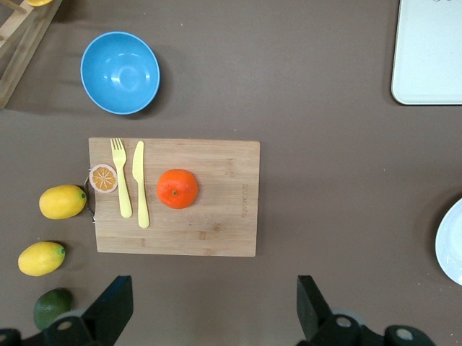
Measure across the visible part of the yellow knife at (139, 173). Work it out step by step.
Actual size ≈ 16.7 cm
Edge pixels: (137, 144), (143, 227)
Size in the image = √((143 − 137)² + (227 − 144)²) = 83 px
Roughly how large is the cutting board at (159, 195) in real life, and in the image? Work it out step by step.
Actual size ≈ 32.7 cm
Edge pixels: (94, 193), (257, 199)
Size in the image = √((257 − 94)² + (199 − 193)²) = 163 px
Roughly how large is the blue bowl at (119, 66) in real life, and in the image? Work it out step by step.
Actual size ≈ 13.7 cm
Edge pixels: (120, 32), (120, 114)
Size in the image = 114 − 32 = 82 px
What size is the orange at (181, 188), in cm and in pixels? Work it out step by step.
Actual size ≈ 7.4 cm
Edge pixels: (157, 188), (198, 188)
Size in the image = 198 − 157 = 41 px
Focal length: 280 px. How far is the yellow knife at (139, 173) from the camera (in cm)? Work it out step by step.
Depth = focal length × actual size ÷ size in the image = 280 × 16.7 ÷ 83 = 56.3 cm
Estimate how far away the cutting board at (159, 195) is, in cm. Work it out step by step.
Depth = focal length × actual size ÷ size in the image = 280 × 32.7 ÷ 163 = 56.2 cm
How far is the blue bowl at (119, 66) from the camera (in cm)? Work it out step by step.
Depth = focal length × actual size ÷ size in the image = 280 × 13.7 ÷ 82 = 46.8 cm
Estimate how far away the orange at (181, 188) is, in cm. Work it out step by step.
Depth = focal length × actual size ÷ size in the image = 280 × 7.4 ÷ 41 = 50.5 cm
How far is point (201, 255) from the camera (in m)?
0.58
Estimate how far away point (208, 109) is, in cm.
53.8
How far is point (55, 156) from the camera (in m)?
0.56
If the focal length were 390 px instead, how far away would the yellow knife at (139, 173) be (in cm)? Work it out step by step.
Depth = focal length × actual size ÷ size in the image = 390 × 16.7 ÷ 83 = 78.5 cm
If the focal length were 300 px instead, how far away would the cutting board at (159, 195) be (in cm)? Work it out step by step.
Depth = focal length × actual size ÷ size in the image = 300 × 32.7 ÷ 163 = 60.2 cm
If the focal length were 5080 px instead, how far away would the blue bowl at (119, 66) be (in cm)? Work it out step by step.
Depth = focal length × actual size ÷ size in the image = 5080 × 13.7 ÷ 82 = 848.7 cm
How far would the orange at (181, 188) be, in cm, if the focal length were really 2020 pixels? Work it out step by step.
Depth = focal length × actual size ÷ size in the image = 2020 × 7.4 ÷ 41 = 364.6 cm
